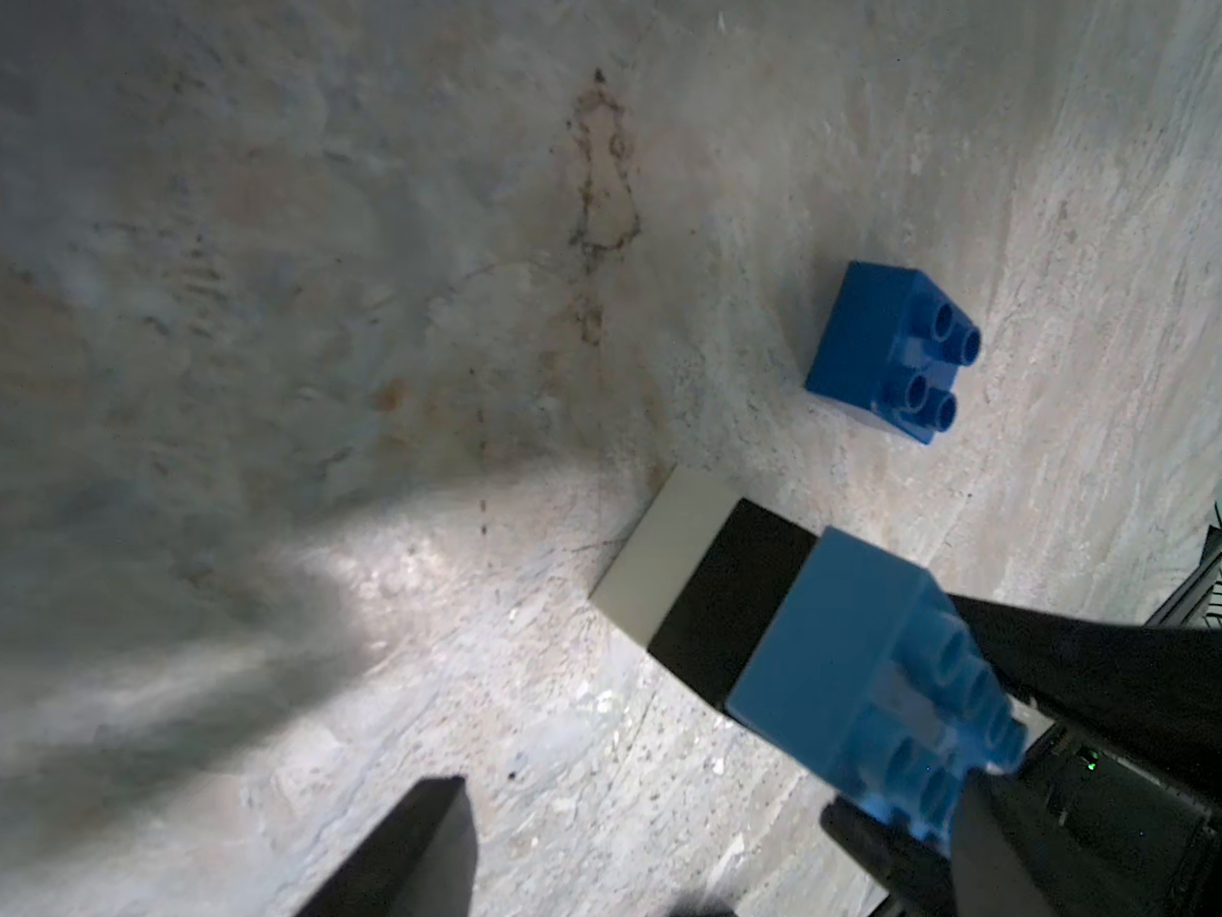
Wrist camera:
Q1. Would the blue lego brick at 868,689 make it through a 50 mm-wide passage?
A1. Yes.

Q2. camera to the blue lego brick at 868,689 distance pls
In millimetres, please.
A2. It's about 104 mm away.

